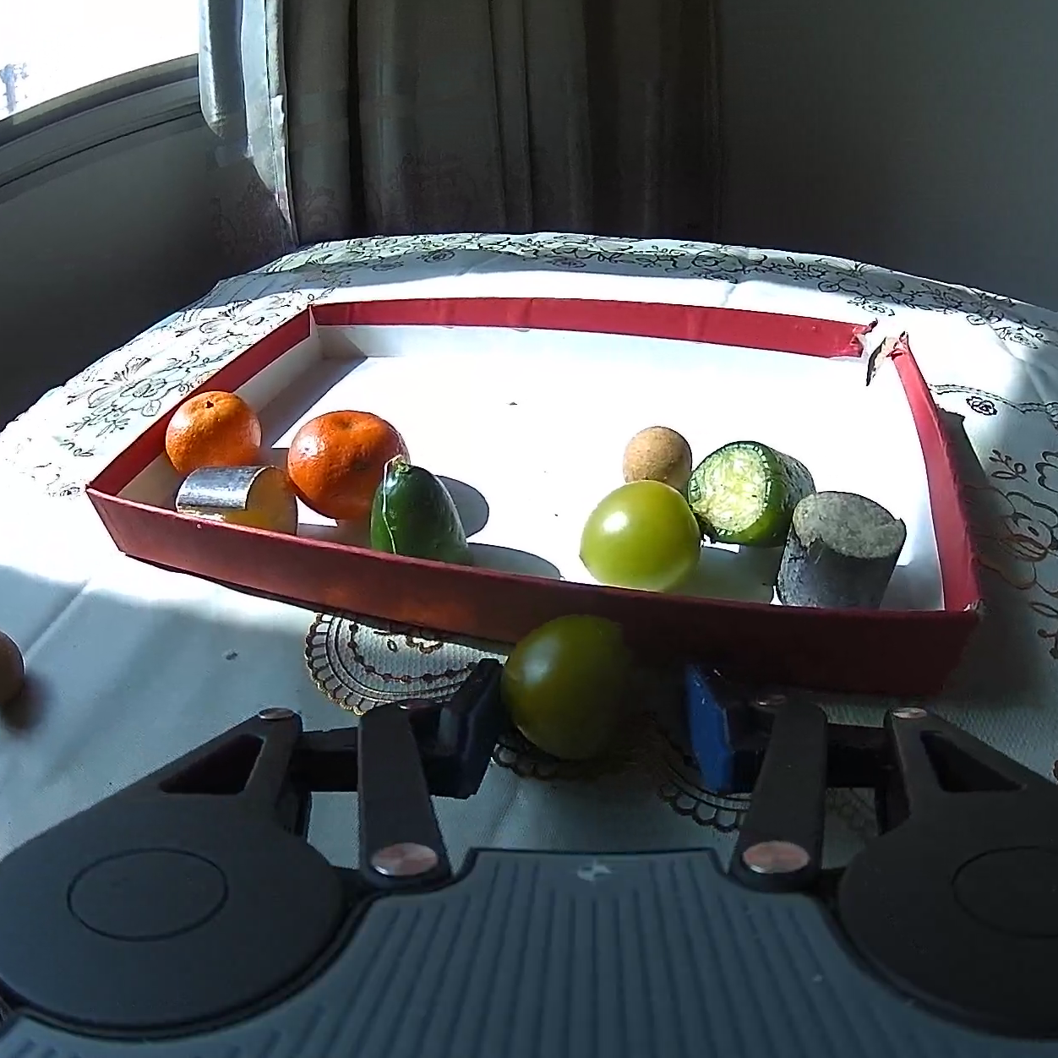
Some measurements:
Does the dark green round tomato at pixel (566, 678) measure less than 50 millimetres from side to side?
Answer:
yes
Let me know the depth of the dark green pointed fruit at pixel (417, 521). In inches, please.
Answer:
Roughly 7.1 inches from the viewpoint.
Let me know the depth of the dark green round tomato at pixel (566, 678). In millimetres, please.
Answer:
Around 122 millimetres.
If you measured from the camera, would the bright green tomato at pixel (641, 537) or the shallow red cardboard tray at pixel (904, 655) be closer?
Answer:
That's the shallow red cardboard tray.
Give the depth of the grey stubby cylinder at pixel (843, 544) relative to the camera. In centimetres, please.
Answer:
Looks like 16.0 centimetres.
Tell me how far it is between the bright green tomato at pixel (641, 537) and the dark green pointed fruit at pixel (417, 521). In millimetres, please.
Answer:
I'd say 65 millimetres.
